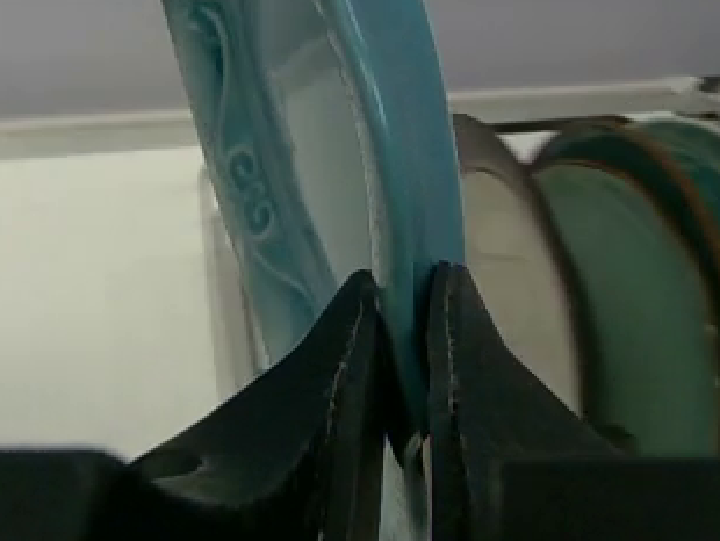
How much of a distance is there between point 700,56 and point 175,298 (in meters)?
0.41

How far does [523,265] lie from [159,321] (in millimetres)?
279

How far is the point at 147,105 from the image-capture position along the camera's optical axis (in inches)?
24.30

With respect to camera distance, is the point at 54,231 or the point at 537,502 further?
the point at 54,231

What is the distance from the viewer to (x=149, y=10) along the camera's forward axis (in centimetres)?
54.3

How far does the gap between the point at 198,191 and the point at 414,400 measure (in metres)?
0.48

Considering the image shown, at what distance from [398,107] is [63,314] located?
1.474 feet

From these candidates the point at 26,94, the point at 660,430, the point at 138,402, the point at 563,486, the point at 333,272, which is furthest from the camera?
the point at 26,94

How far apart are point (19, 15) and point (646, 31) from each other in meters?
0.41

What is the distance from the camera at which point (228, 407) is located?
0.09 meters

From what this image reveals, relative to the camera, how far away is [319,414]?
3.57 inches

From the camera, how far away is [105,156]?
1.975ft

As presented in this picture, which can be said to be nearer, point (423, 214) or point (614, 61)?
point (423, 214)

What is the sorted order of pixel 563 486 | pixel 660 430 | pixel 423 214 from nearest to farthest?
pixel 563 486, pixel 423 214, pixel 660 430

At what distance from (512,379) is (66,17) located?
0.51 meters

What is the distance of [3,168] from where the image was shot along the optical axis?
23.29 inches

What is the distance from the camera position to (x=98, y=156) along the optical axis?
601 millimetres

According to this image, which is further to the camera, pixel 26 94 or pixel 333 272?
pixel 26 94

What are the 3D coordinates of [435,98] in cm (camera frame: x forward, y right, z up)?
(13.0, 1.1, 2.5)

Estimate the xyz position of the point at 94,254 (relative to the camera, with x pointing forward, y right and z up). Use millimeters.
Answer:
(561, -156, 11)

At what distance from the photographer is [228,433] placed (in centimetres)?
8.6

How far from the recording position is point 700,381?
33.6 centimetres

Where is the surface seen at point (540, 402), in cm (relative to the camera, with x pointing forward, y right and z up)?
(9.0, 1.8, -1.3)
